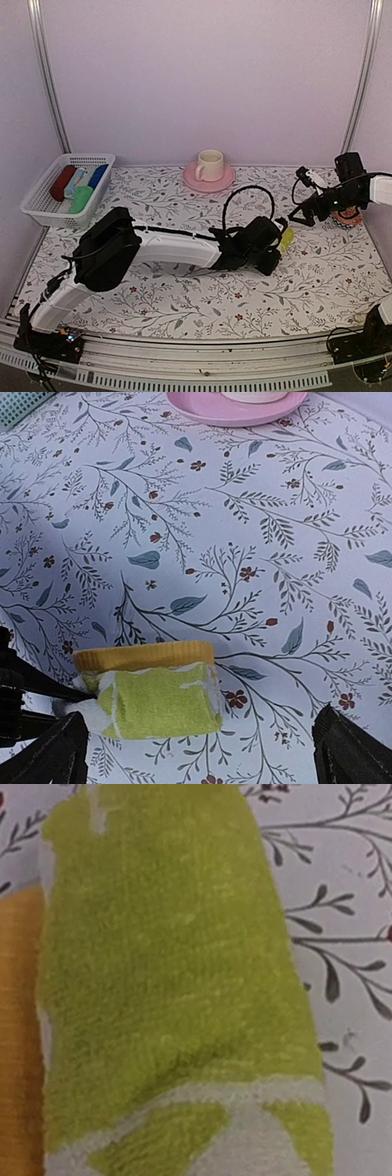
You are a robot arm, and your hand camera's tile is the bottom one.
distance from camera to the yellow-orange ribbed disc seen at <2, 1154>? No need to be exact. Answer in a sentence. In this image, the depth of the yellow-orange ribbed disc seen at <2, 1154> is roughly 0.10 metres.
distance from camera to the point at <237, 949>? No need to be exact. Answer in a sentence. In this image, the depth of the point at <237, 949> is roughly 0.08 metres.
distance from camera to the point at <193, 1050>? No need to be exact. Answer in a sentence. In this image, the depth of the point at <193, 1050> is roughly 0.08 metres.
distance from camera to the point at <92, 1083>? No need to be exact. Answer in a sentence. In this image, the depth of the point at <92, 1083> is roughly 0.08 metres.
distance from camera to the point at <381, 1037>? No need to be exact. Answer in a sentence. In this image, the depth of the point at <381, 1037> is roughly 0.13 metres.
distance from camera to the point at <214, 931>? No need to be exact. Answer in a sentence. In this image, the depth of the point at <214, 931> is roughly 0.08 metres.
